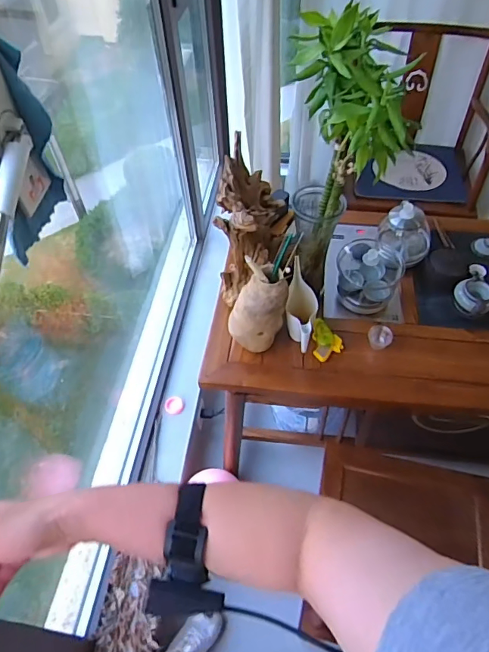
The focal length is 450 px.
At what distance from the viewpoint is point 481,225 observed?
1.241 m

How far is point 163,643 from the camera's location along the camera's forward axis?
119.9cm

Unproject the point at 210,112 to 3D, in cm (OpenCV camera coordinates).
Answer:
(-16.1, -101.8, 214.7)

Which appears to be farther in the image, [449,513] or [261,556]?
[449,513]

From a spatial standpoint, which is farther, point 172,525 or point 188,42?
point 188,42

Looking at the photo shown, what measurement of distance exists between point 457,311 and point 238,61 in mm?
949

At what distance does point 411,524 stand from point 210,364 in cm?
62.6

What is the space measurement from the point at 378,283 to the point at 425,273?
0.512ft

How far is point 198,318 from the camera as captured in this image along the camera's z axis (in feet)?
6.013

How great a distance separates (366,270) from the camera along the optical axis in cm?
110.7

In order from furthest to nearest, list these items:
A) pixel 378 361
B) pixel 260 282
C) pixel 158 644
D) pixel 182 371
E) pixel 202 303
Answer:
pixel 202 303 → pixel 182 371 → pixel 158 644 → pixel 378 361 → pixel 260 282

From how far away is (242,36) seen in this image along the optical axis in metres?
1.264

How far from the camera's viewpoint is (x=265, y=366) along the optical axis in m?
1.043

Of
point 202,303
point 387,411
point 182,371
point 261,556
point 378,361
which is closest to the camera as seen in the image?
point 261,556

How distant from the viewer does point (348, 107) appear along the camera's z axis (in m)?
0.747

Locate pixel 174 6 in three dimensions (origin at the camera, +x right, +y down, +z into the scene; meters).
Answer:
(-0.208, -0.958, 1.350)

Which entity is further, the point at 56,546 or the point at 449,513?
the point at 449,513

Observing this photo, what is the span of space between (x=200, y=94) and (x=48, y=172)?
5.143 ft

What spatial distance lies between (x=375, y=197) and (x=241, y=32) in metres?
0.827

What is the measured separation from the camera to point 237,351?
1061mm

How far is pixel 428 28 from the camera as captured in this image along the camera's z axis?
1.632 metres

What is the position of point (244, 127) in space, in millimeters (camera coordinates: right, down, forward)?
(3, -641, 1450)

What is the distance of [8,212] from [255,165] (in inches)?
43.92
